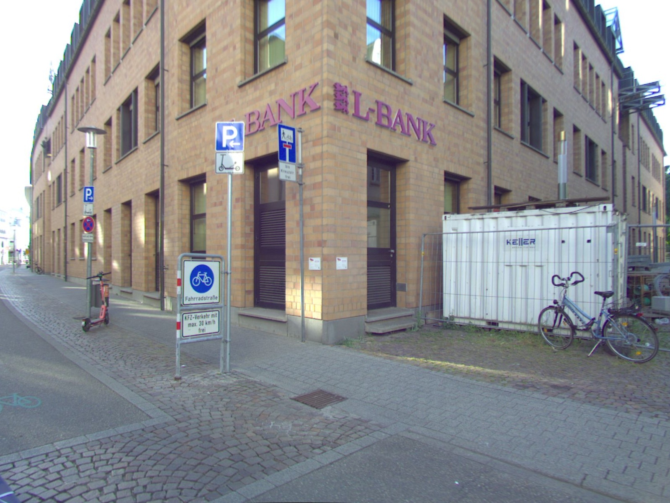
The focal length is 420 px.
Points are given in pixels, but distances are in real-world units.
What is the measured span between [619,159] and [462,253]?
1005 inches

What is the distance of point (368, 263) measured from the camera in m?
8.06

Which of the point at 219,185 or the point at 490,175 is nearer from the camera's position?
the point at 219,185

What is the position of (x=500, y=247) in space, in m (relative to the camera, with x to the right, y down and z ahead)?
(3.23, -0.07, 8.51)

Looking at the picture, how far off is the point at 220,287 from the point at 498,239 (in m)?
5.66

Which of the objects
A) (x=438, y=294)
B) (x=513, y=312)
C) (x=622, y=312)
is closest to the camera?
(x=622, y=312)

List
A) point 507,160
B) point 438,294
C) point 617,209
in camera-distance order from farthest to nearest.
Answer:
point 507,160 → point 438,294 → point 617,209

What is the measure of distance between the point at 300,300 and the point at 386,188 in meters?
3.46

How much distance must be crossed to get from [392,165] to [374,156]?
26.1 inches

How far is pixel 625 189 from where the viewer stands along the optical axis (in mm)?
30198

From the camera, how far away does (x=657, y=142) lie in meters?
45.5

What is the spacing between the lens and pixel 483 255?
28.8 feet

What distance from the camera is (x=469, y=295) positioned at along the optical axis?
353 inches

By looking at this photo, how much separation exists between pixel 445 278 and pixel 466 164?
3.05 m

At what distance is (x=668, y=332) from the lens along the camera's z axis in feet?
24.5

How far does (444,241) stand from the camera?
33.0ft

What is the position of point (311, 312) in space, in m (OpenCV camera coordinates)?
(-0.44, 1.07, 7.54)

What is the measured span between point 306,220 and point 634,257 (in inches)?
208

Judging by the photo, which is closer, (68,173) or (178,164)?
(178,164)

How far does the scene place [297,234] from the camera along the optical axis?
780 centimetres

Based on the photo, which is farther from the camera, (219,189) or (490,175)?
(490,175)

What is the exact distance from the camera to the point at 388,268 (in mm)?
9159

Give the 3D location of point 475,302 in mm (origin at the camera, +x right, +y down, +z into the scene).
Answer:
(2860, 1027, 8845)
